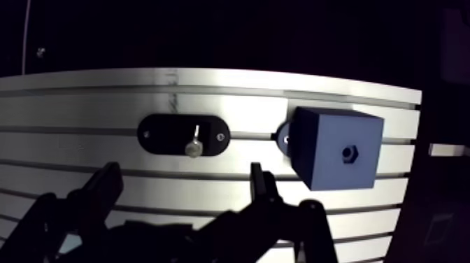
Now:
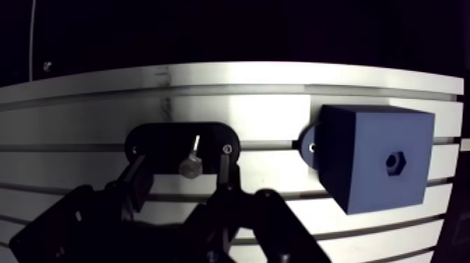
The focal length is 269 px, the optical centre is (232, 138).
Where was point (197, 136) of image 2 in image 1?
[197, 125]
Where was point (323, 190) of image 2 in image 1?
[295, 174]
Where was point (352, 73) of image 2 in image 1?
[323, 83]
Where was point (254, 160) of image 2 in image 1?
[240, 147]
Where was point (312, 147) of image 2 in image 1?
[286, 139]
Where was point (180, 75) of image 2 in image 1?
[186, 77]
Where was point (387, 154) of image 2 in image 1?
[343, 146]
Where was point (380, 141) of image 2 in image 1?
[337, 137]
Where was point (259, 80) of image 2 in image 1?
[248, 85]
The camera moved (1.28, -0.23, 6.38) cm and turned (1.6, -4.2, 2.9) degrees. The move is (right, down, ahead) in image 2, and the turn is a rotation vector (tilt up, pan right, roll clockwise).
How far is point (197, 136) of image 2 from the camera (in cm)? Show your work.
Match in image 1: (197, 125)
Lens distortion: small
With the camera's turn undone = (197, 125) rotated by (-1.6, 4.2, -2.9) degrees = (216, 134)
Disparity in x = 216 - 197 = 19 px
Pixels from centre = 216 - 232 = -16 px
Depth = (focal length * move right - pixels from centre * move ahead) / disparity = (269 * 1.28 - (-16) * 6.38) / 19 = (344.32 - (-102.08)) / 19 = 446.4 / 19 = 23.5 cm
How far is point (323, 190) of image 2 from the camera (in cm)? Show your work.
Match in image 1: (295, 174)
Lens distortion: too large to triangulate
Estimated depth: about 25.0 cm
